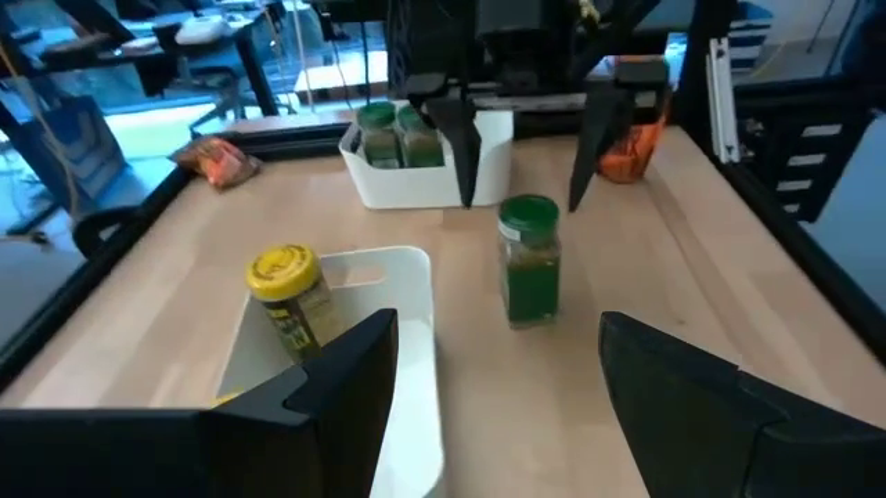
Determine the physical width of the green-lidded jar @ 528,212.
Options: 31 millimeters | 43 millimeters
43 millimeters

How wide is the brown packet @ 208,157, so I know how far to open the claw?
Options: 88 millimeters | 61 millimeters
61 millimeters

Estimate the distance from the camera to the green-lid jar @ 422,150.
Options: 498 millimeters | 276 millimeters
498 millimeters

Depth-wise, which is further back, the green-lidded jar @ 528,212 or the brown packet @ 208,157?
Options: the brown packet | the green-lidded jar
the brown packet

